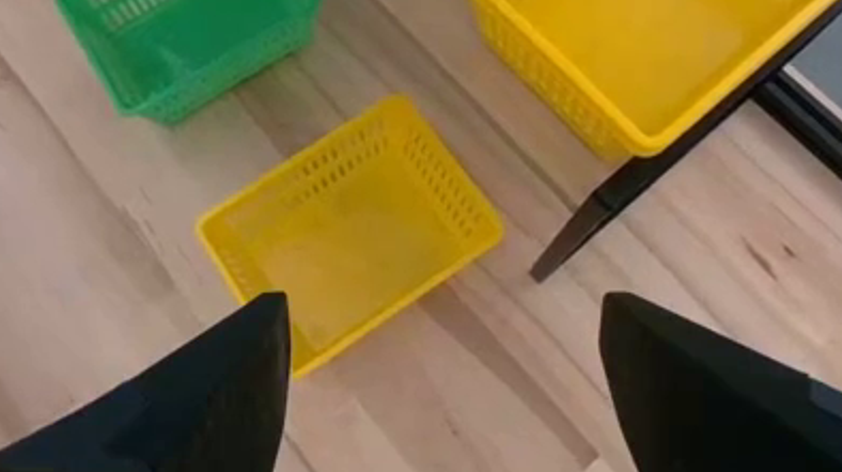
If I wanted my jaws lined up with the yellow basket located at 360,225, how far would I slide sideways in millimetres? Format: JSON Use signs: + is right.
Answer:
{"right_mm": -31}
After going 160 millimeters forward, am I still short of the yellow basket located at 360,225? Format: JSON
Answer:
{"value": true}
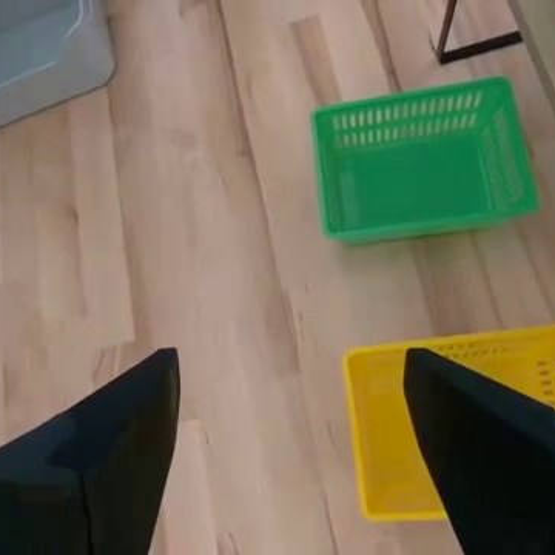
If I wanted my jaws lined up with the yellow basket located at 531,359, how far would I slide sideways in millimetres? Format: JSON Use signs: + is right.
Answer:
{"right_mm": 198}
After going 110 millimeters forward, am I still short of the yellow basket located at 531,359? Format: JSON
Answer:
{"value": true}
